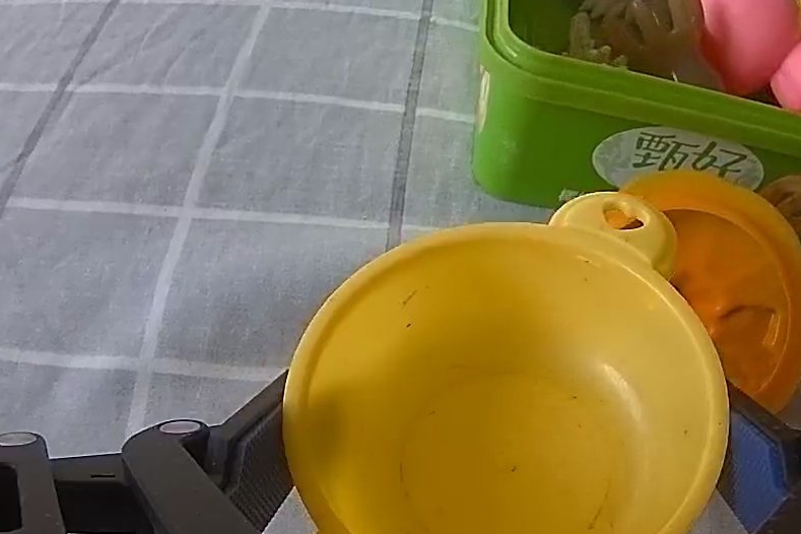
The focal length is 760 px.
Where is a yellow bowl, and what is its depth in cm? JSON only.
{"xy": [514, 424], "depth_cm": 14.1}
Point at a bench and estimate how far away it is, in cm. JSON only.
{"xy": [57, 160], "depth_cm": 23.8}
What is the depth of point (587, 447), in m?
0.139
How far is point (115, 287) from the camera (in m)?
0.214
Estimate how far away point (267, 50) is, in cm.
29.4
